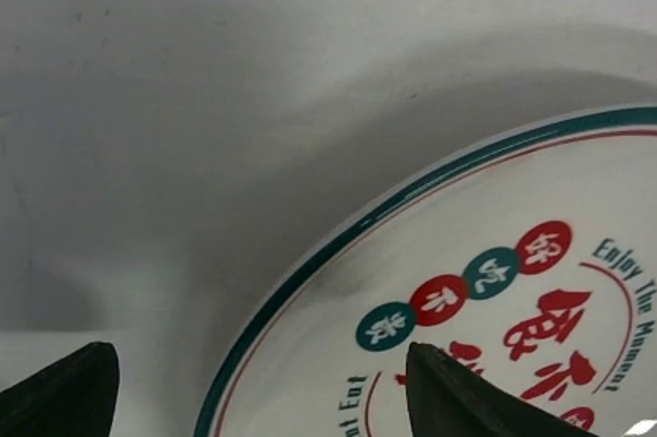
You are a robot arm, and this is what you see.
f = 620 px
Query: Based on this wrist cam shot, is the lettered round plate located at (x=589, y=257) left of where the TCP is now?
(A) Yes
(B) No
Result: B
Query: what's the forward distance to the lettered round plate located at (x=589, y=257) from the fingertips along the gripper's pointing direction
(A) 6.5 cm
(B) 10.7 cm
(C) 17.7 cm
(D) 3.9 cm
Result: D
